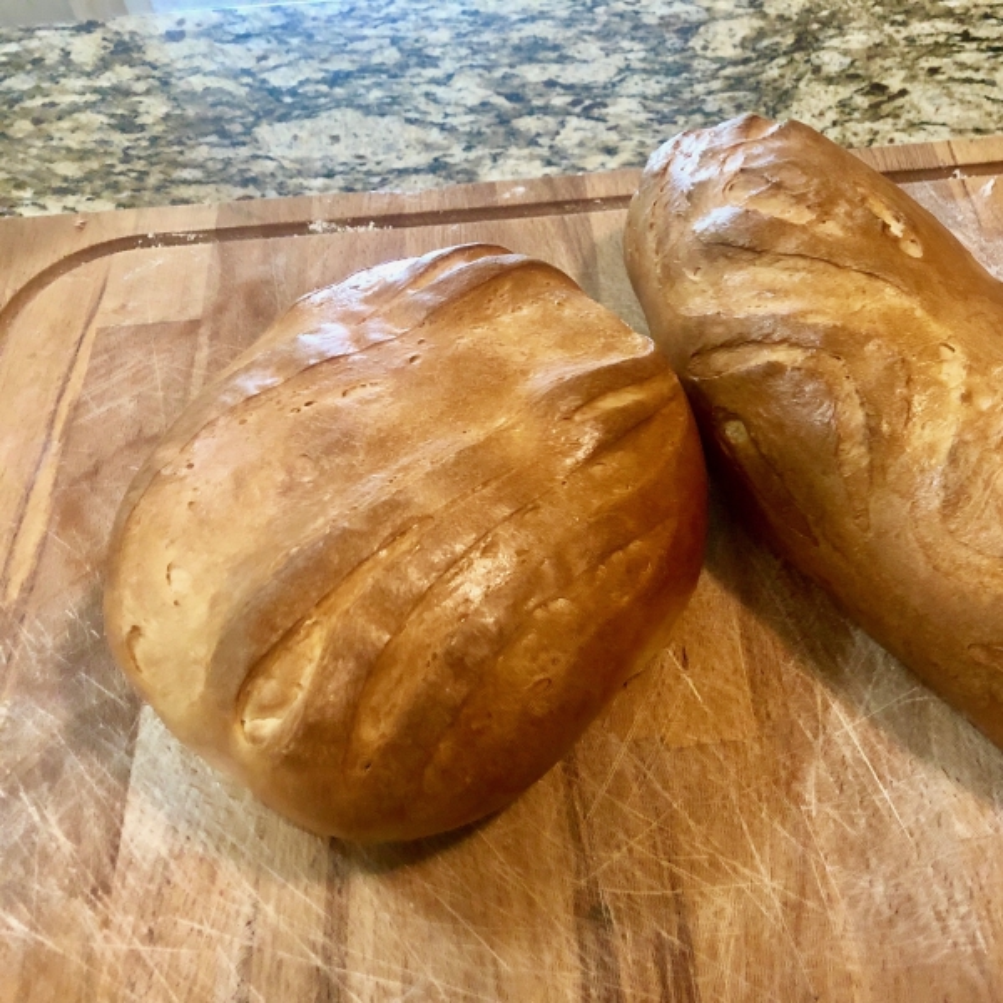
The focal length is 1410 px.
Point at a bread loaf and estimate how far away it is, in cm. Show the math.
Pixel: (412, 542)
Opposite edges: (191, 743), (637, 336)
Apparent span = sqrt((637 - 191)^2 + (743 - 336)^2) = 604 px
Physical span: about 20.0 cm
Distance = focal length * physical span / apparent span = 1410 * 20.0 / 604 = 46.7 cm
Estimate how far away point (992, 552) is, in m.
0.47
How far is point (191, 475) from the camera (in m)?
0.48
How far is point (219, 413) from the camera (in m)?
0.49
